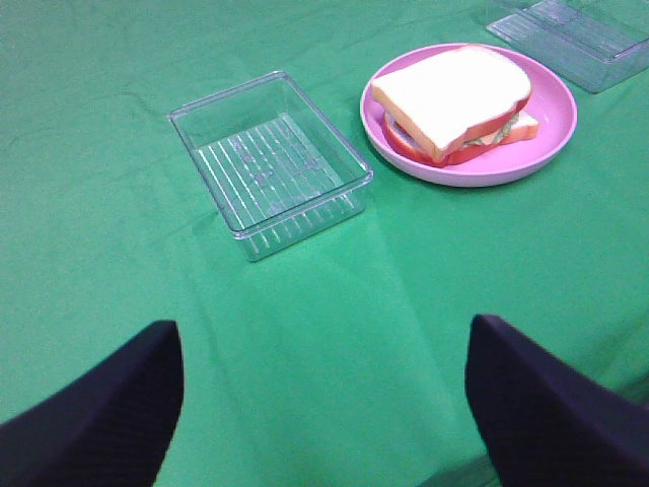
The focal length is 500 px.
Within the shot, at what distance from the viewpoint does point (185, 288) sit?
429 millimetres

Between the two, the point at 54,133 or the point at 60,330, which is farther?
the point at 54,133

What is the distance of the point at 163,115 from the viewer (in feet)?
1.927

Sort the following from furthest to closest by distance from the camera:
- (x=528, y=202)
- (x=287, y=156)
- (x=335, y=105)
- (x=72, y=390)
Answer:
(x=335, y=105)
(x=287, y=156)
(x=528, y=202)
(x=72, y=390)

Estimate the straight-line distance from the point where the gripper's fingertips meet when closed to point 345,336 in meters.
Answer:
0.275

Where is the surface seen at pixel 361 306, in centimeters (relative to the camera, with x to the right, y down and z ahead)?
(3.2, 6.9, 40.4)

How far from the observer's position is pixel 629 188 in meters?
0.461

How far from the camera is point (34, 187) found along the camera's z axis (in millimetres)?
526

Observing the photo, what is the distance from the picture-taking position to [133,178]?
0.523 meters

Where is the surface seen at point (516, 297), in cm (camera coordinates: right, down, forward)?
(15.4, 6.1, 39.8)

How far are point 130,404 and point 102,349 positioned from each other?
0.345m

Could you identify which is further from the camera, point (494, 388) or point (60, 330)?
point (60, 330)

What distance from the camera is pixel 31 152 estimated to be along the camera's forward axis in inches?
22.11

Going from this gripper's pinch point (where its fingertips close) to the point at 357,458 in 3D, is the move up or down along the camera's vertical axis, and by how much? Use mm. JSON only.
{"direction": "down", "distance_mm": 125}

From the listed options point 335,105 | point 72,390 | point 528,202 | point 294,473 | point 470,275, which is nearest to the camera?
point 72,390

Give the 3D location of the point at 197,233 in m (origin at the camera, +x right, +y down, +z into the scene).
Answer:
(-0.117, 0.012, 0.467)

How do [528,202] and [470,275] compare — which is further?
[528,202]

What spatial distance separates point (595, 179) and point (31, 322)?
20.24 inches

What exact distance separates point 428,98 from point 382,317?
0.728ft

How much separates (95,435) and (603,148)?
0.531 meters

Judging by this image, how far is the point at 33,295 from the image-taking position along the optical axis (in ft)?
1.434

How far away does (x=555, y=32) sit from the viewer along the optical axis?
0.562 meters

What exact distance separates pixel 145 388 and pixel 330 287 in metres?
0.324

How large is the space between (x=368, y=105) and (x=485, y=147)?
129 millimetres

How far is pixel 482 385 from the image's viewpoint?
0.366 ft

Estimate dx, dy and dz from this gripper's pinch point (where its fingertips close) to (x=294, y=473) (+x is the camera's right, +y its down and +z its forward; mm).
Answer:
(-18, 133, 210)

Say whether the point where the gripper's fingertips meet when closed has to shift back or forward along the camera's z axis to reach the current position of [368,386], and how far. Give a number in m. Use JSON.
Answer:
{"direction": "forward", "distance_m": 0.242}
